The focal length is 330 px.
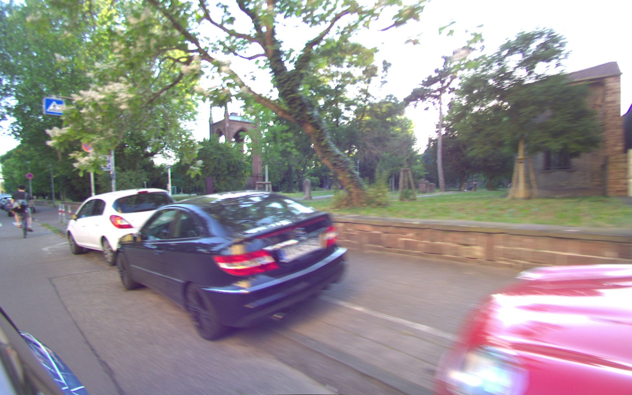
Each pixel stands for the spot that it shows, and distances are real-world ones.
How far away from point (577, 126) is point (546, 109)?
8.40ft

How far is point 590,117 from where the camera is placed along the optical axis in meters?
10.8

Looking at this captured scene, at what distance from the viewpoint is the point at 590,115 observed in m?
12.8

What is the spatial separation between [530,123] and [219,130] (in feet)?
118

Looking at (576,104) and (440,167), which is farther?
(440,167)

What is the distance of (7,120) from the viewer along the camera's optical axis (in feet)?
94.3

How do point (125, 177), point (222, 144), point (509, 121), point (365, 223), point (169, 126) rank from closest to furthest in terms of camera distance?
point (365, 223)
point (169, 126)
point (509, 121)
point (125, 177)
point (222, 144)

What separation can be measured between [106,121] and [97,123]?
0.31 m

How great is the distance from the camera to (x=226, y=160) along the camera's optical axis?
32.9 metres

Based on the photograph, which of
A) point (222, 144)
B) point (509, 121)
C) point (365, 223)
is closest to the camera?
point (365, 223)

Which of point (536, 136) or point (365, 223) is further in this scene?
point (536, 136)

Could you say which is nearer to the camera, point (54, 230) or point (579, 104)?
point (579, 104)

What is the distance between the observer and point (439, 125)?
138ft

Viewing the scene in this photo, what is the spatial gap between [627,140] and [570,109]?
5.79 meters

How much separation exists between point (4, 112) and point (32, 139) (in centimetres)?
506

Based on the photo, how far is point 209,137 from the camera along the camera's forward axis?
35396mm

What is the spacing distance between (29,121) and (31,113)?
274cm

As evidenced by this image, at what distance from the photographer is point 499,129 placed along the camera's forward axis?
13027 mm

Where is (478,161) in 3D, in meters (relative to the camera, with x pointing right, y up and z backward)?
(19.74, 3.94, -38.64)

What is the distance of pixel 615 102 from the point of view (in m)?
14.6

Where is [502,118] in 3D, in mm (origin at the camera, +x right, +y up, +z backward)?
(7667, 3026, -13145)

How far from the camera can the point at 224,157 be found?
109ft

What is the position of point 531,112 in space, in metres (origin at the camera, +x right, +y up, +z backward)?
(9.52, 3.54, -14.15)
